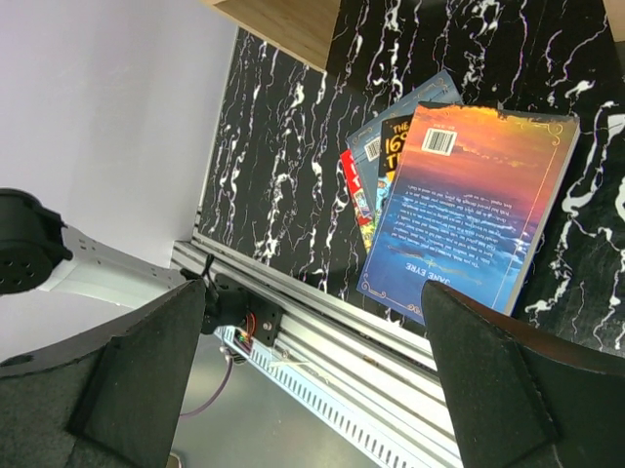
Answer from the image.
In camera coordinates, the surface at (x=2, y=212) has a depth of 35.3 cm.
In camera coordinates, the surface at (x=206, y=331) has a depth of 60.5 cm.
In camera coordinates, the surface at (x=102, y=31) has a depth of 68.8 cm.
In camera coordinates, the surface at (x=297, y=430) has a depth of 56.8 cm.
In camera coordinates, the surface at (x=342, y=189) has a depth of 55.1 cm.
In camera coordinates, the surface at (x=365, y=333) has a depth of 50.3 cm.
